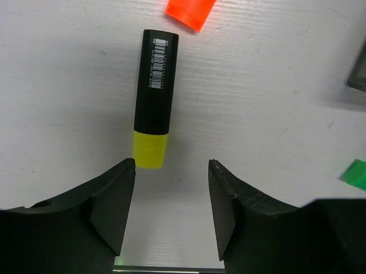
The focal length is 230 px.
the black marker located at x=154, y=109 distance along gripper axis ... 4.0 centimeters
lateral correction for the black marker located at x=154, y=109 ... Left 1.3 centimeters
